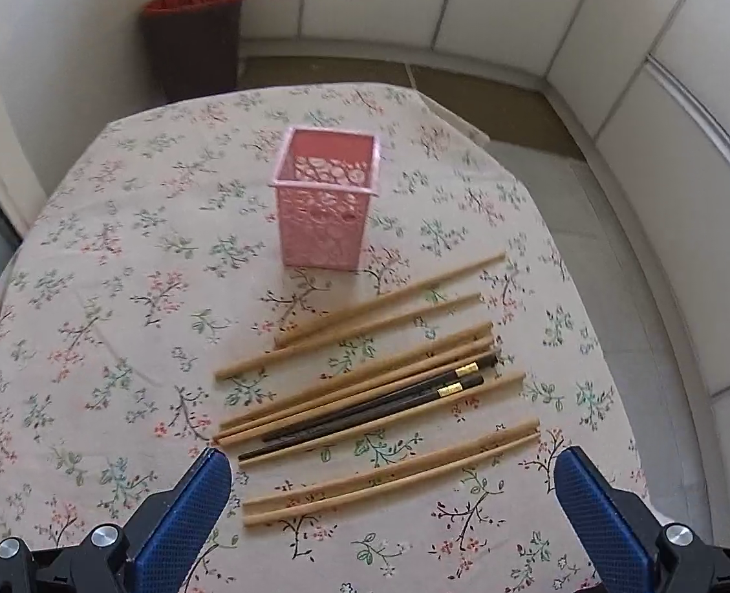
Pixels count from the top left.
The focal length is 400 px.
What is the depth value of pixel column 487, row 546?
238 mm

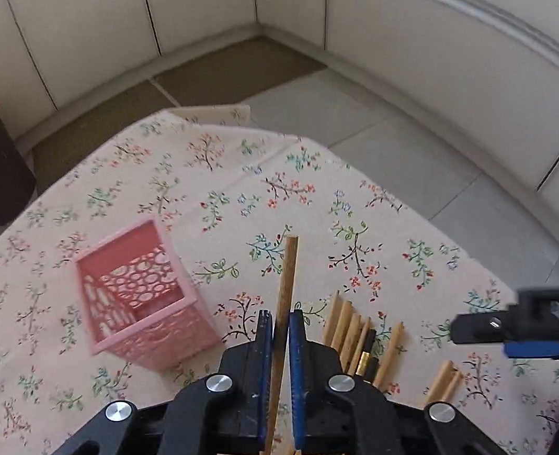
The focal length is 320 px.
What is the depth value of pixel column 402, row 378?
232 mm

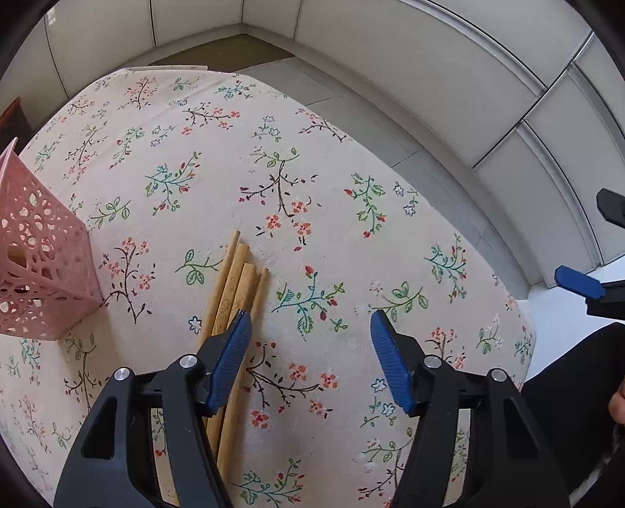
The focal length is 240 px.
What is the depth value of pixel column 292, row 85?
608 mm

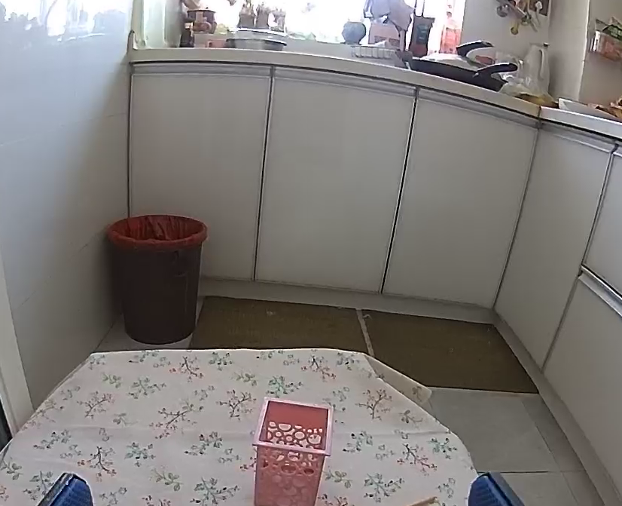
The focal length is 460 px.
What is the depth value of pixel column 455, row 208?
1367 mm

